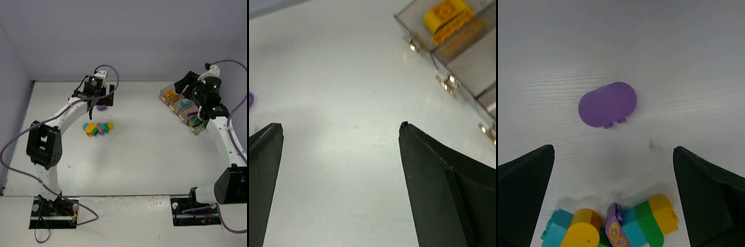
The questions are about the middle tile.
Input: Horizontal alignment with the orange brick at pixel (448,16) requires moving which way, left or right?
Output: right
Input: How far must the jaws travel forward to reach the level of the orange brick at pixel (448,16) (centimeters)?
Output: roughly 25.8 centimeters
